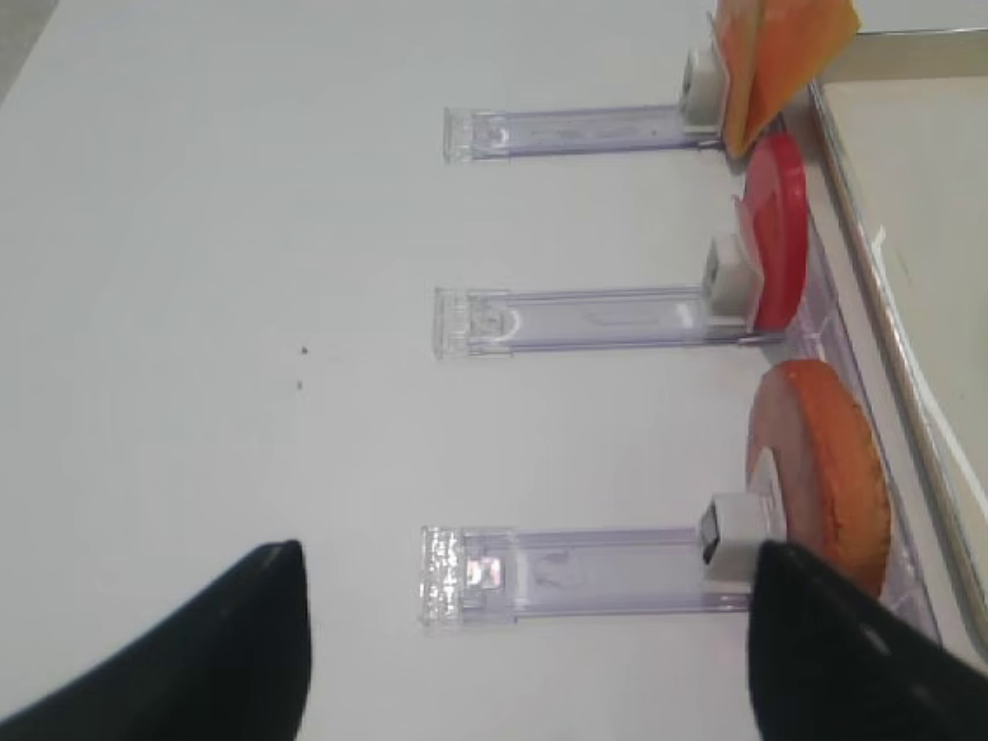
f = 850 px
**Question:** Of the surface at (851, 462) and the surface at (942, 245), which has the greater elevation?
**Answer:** the surface at (851, 462)

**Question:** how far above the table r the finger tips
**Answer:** 19.5 cm

